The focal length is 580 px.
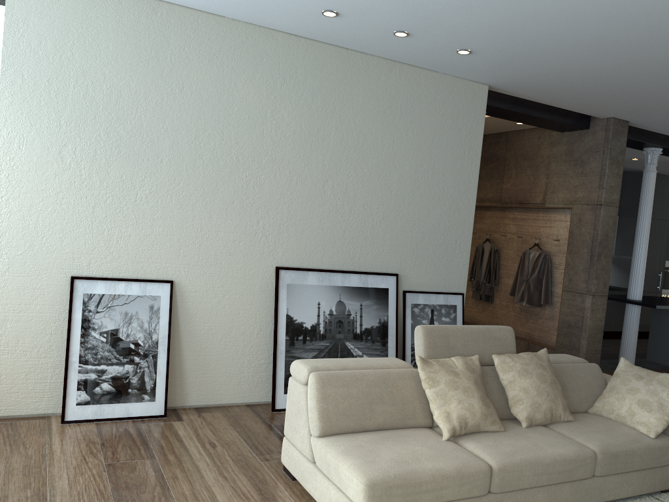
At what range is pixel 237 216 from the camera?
4538 mm

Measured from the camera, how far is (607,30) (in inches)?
153

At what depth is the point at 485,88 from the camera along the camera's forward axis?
553cm

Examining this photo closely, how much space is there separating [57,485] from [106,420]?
38.0 inches

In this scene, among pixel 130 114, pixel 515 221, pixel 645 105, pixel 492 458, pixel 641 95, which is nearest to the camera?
pixel 492 458

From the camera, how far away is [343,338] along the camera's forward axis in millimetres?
4932

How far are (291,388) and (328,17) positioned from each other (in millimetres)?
2604

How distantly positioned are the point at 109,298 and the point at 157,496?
1.57m

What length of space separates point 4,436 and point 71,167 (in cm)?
179

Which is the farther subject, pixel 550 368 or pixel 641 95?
pixel 641 95

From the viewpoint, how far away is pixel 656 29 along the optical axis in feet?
12.4

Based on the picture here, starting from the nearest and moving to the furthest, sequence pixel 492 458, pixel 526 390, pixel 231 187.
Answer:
1. pixel 492 458
2. pixel 526 390
3. pixel 231 187

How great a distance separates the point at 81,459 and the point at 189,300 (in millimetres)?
1378

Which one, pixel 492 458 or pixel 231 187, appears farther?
pixel 231 187

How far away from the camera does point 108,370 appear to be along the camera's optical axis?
13.4ft

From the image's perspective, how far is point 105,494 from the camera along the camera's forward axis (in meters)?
3.04

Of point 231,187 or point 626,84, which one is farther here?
point 626,84

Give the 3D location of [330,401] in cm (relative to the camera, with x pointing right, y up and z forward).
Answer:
(-2, -82, 318)

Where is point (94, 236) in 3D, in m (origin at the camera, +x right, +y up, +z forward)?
(-1.69, 0.10, 4.08)

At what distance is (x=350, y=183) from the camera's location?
496 cm

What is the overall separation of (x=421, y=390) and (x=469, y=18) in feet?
8.13

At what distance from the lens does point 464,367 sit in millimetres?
3566

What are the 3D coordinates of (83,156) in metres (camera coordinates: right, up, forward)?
(-1.73, 0.65, 4.01)
